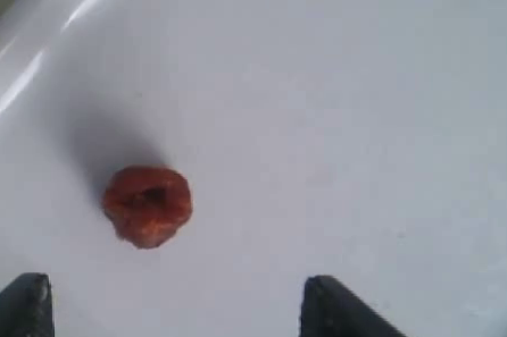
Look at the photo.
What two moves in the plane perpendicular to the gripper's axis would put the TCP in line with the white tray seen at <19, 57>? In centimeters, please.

Shift 4.5 cm left and 4.2 cm up.

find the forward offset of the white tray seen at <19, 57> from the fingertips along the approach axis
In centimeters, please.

It's 6.6 cm.

